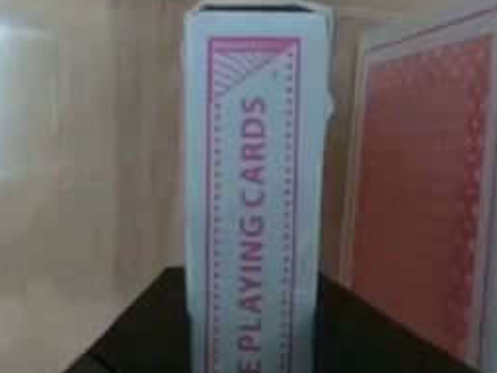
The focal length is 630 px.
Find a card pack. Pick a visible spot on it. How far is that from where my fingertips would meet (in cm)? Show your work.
Where the fingertips would meet: pixel (245, 291), depth ≈ 11.0 cm
Card pack: pixel (246, 252), depth ≈ 8.2 cm
Ahead = object depth - fingertip depth = 8.2 - 11.0 = -2.8 cm
Right of the fingertips ≈ -0.2 cm
Down from the fingertips ≈ -1.0 cm
Distance = sqrt(ahead^2 + right^2 + down^2) = sqrt((-2.8)^2 + (-0.2)^2 + (-1.0)^2) = 3.0 cm
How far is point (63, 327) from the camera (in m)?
0.17
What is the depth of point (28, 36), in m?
0.16
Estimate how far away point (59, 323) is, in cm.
16.6
